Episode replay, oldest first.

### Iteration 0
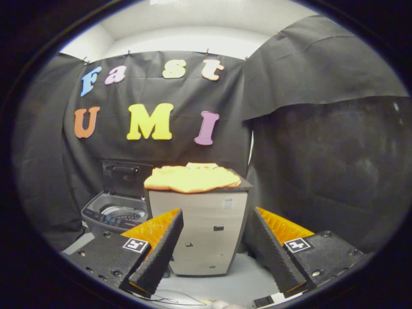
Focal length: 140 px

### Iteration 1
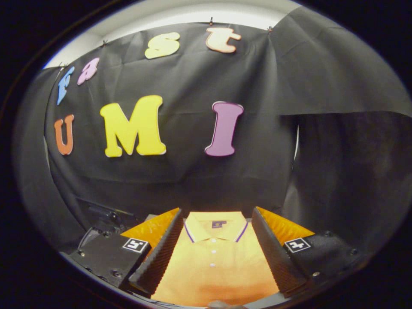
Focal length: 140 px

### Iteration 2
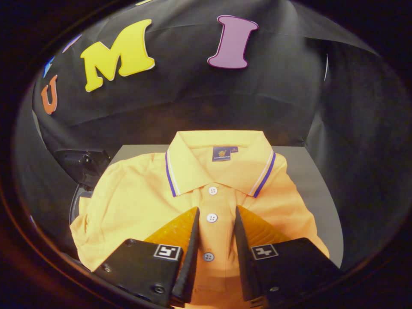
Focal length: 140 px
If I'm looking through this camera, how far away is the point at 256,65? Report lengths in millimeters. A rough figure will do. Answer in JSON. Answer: {"answer_mm": 339}
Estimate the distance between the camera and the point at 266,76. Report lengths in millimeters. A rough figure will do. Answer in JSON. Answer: {"answer_mm": 356}
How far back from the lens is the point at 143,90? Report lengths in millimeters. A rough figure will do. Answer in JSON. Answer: {"answer_mm": 434}
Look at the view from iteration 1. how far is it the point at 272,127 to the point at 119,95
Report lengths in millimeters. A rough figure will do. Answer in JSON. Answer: {"answer_mm": 758}
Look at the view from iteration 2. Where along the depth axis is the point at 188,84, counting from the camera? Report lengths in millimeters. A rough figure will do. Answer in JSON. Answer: {"answer_mm": 426}
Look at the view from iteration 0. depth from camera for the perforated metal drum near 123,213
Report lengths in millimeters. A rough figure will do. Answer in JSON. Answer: {"answer_mm": 603}
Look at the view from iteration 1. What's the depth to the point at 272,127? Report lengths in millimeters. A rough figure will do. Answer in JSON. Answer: {"answer_mm": 536}
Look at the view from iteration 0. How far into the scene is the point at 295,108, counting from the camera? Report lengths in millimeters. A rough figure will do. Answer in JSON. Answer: {"answer_mm": 550}
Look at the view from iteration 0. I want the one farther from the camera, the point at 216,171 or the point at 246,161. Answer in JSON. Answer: {"answer": "point at 246,161"}
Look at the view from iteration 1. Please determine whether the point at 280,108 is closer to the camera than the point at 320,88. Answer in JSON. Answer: {"answer": false}
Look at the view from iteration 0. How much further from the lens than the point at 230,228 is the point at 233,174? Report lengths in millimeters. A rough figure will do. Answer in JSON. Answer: {"answer_mm": 95}
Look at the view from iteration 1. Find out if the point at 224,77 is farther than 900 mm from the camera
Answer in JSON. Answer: {"answer": false}
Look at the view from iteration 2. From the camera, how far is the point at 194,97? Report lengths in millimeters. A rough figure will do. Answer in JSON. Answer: {"answer_mm": 466}
